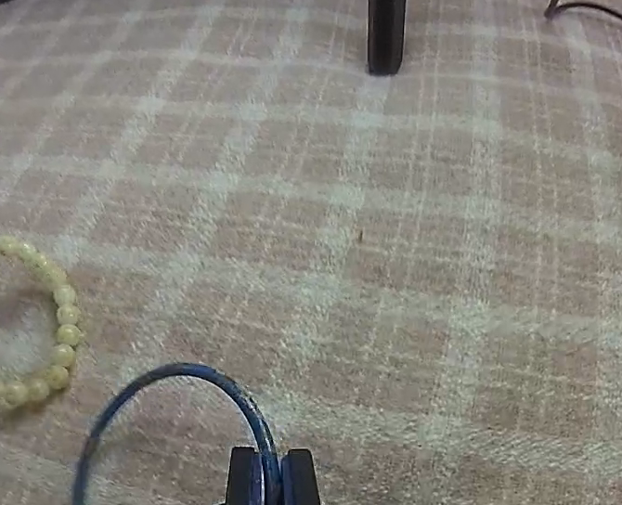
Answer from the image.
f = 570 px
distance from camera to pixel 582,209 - 0.192 meters
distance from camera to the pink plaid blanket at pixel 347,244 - 0.190 meters
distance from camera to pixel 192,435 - 0.154 meters
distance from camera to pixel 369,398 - 0.158 meters
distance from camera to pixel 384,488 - 0.142 meters
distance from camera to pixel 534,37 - 0.258 meters
